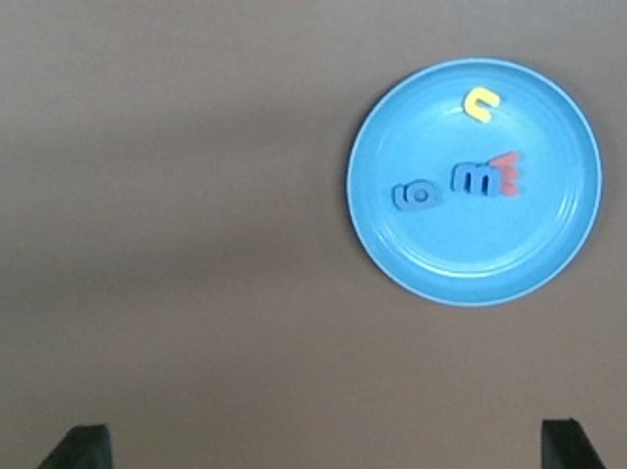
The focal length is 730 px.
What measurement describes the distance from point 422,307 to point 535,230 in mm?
114

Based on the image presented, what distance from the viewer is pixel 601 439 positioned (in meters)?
0.636

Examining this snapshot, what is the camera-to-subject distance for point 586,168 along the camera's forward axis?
0.556m

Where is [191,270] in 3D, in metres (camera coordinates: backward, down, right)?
(-0.623, 0.029, -0.100)

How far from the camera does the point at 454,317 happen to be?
61.5 centimetres

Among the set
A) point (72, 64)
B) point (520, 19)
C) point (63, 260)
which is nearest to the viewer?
point (520, 19)

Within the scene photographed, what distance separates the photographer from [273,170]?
0.593 meters

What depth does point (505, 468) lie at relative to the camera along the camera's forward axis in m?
0.651

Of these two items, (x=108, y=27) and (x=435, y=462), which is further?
(x=435, y=462)

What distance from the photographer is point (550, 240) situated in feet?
1.892

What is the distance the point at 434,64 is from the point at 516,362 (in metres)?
0.263

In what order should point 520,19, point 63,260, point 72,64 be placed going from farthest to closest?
1. point 63,260
2. point 72,64
3. point 520,19

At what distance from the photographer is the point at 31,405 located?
67.1 centimetres

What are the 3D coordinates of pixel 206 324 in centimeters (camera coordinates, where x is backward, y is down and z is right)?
(-63.5, 7.5, -8.9)

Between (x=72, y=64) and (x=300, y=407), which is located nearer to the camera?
(x=72, y=64)

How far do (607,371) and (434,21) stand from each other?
33.2cm

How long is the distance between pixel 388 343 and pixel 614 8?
32.9cm

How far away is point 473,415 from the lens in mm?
639

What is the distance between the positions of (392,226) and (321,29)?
0.549 feet

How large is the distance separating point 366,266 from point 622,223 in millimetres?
214

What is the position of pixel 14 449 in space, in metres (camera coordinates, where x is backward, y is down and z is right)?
(-0.685, 0.188, -0.262)

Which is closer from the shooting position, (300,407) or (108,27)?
(108,27)

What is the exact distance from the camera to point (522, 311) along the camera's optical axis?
60.8 centimetres
